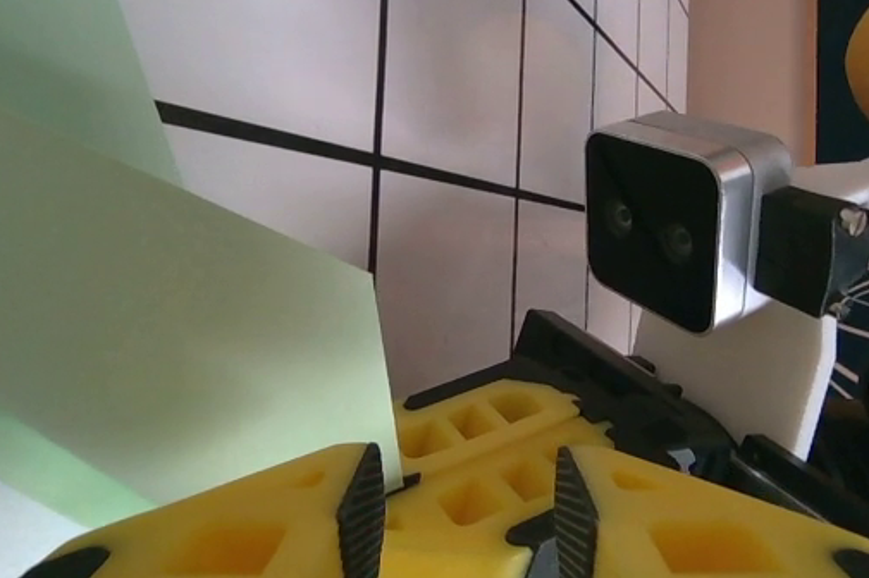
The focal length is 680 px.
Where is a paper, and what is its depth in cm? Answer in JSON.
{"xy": [181, 344], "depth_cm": 9.4}
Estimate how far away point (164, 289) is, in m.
0.09
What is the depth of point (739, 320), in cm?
16.0
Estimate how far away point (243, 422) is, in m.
0.10
